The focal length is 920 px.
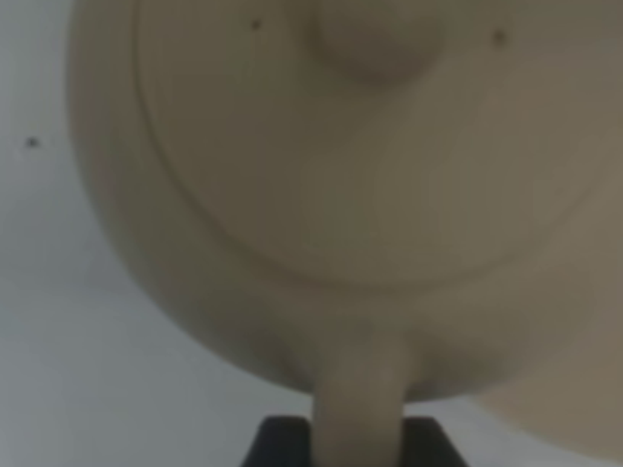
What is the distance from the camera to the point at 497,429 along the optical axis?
0.714 ft

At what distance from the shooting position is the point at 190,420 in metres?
0.227

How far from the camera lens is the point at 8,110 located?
0.218 m

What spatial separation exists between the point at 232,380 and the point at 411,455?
12.2cm

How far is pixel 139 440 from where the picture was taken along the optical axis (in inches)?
9.06

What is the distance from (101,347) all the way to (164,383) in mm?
18

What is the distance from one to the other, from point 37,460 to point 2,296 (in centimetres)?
4.2

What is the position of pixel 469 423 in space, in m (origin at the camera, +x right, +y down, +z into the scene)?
(0.037, 0.045, 0.218)

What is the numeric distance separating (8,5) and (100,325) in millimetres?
77

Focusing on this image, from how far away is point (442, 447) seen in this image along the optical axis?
10.8 cm

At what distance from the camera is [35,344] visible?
0.752 feet

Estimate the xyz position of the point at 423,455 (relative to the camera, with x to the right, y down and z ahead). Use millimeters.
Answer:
(13, 25, 106)

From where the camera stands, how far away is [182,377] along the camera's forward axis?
22.5 cm

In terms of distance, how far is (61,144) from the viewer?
21.8cm

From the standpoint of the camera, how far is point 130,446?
0.231 meters

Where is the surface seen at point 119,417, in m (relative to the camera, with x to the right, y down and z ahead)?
(-0.047, 0.045, 0.230)
